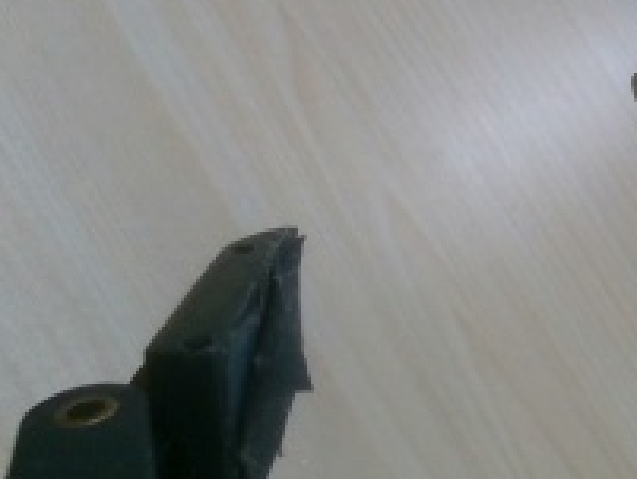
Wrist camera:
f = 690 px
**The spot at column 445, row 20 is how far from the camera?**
The spot at column 445, row 20 appears at a camera distance of 0.337 metres.

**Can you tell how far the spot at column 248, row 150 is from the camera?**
The z-distance from the camera to the spot at column 248, row 150 is 0.240 metres.

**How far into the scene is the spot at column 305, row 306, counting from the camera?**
Judging by eye, the spot at column 305, row 306 is 0.226 metres from the camera.

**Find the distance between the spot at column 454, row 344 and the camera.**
The spot at column 454, row 344 has a depth from the camera of 0.256 metres.

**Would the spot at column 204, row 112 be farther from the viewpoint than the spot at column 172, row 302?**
yes

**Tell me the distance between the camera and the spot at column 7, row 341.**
From the lens, the spot at column 7, row 341 is about 0.178 metres away.

